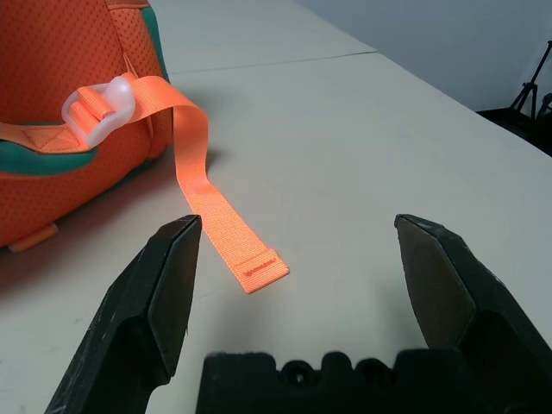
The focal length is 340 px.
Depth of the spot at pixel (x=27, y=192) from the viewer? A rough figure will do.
Roughly 18 centimeters.
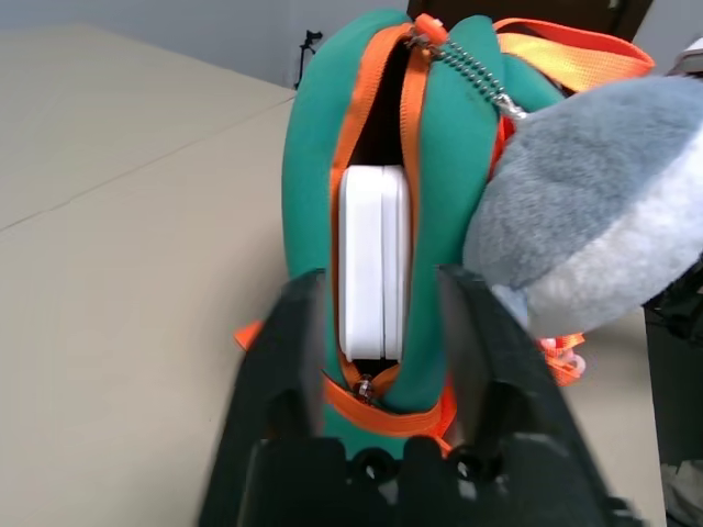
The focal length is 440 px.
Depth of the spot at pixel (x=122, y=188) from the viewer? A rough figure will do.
Roughly 47 centimeters.
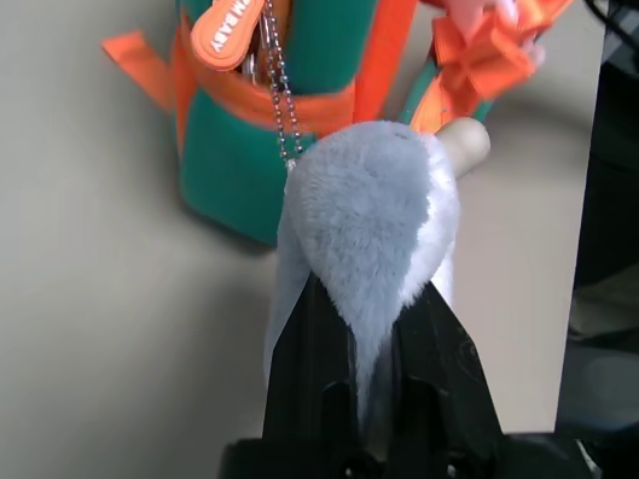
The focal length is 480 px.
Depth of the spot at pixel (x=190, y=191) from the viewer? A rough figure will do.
Roughly 22 centimeters.
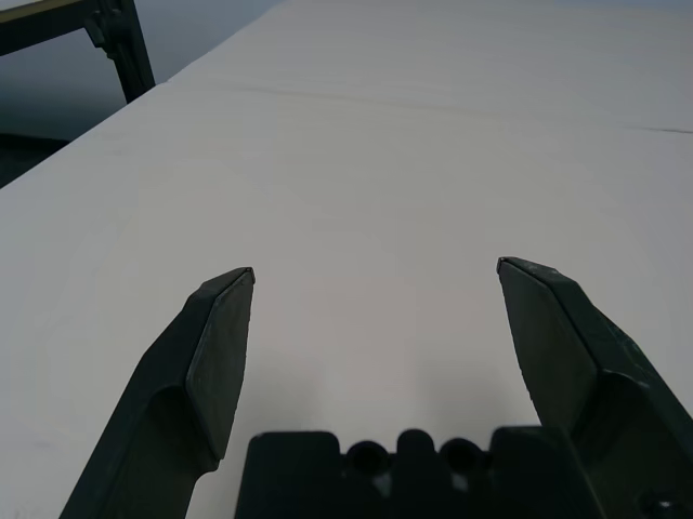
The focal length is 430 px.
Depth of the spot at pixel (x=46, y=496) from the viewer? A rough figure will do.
Roughly 14 centimeters.
